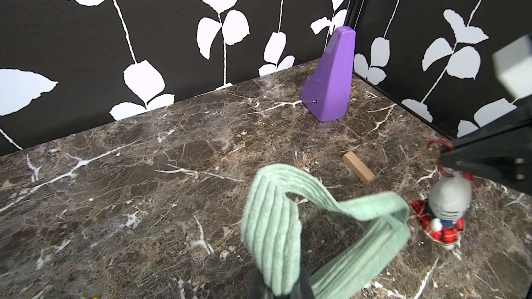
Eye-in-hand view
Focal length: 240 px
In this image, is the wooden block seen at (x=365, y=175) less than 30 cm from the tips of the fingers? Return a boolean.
false

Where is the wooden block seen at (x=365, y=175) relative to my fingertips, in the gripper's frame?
17.2 cm to the right, 18.9 cm down, 35.3 cm forward

